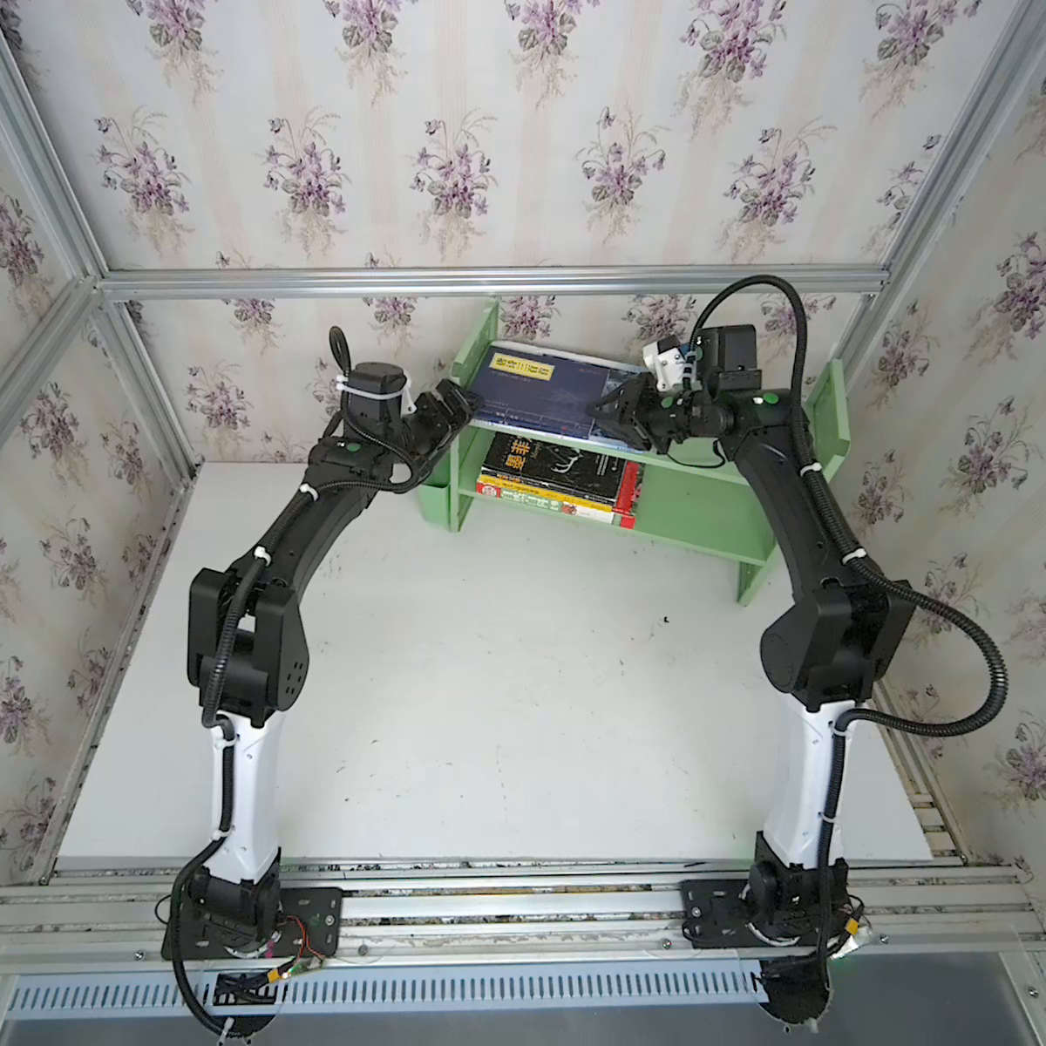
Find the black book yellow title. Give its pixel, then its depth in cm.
(534, 461), 99.6 cm
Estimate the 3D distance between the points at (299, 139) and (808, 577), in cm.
85.6
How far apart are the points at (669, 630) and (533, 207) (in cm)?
68.3
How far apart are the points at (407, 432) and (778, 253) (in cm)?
66.4
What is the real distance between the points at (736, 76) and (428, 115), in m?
0.41
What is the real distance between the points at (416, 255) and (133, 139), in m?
0.41
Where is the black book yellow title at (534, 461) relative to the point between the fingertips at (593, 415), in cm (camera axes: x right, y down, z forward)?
-7.0, 5.3, 11.1
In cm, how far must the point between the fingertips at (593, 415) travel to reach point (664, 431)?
12.4
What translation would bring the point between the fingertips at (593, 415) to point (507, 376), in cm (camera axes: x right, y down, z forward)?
-11.5, -6.8, 5.9
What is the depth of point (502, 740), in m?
0.89
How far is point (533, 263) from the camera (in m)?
1.02
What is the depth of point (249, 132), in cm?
88.1
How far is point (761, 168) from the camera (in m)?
0.90
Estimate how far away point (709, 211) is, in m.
0.95
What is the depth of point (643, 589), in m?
1.06
